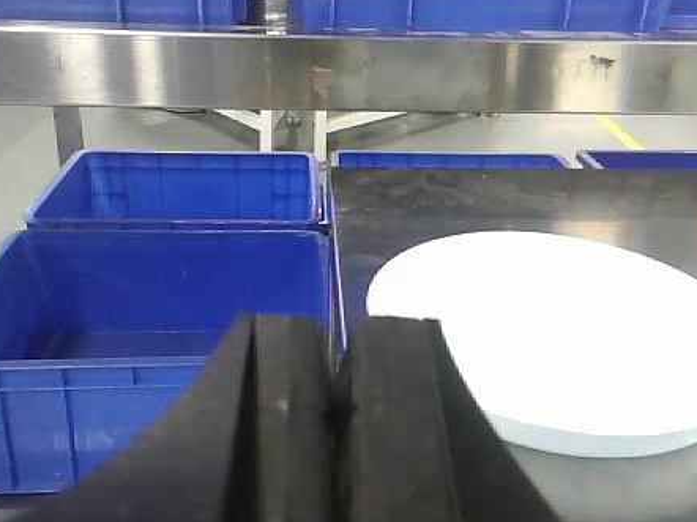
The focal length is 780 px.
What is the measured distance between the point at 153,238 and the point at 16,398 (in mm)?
345

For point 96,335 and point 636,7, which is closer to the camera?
point 636,7

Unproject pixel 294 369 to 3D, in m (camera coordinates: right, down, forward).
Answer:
(-0.007, 0.014, 0.103)

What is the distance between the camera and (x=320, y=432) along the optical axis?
3.70 inches

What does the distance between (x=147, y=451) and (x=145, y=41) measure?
0.527m

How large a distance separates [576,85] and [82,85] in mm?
381

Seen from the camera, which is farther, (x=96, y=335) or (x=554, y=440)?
(x=96, y=335)

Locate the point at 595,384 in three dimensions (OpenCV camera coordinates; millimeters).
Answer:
(109, 54, 352)

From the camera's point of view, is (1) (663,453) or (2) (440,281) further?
(2) (440,281)

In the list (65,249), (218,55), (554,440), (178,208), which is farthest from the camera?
(178,208)

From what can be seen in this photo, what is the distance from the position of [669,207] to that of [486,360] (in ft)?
0.820

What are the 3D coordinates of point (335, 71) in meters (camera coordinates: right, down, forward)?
(-0.010, -0.145, 0.575)

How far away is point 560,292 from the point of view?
42.5cm

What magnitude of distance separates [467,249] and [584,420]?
0.527 ft

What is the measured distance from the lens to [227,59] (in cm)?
56.4

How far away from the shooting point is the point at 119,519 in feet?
0.220

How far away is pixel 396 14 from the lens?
1.965 ft

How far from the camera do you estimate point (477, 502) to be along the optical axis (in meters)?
0.080

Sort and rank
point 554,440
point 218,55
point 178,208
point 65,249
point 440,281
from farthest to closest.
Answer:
point 178,208, point 65,249, point 218,55, point 440,281, point 554,440

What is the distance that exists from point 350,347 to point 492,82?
51.9 cm

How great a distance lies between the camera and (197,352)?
1.114 m

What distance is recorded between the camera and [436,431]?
3.53 inches

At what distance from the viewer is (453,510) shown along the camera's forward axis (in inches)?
3.09
